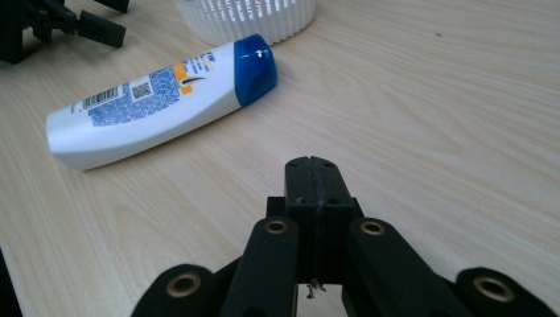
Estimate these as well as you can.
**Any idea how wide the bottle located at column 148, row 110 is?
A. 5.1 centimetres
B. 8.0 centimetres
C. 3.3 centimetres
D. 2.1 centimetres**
A

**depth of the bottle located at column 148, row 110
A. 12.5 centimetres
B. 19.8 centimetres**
B

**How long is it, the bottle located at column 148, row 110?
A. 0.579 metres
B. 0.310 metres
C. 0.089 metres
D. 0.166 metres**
D

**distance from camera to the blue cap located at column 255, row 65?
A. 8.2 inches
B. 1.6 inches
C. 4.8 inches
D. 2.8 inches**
A

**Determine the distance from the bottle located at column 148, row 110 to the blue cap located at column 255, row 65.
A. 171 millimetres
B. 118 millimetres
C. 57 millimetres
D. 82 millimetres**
D

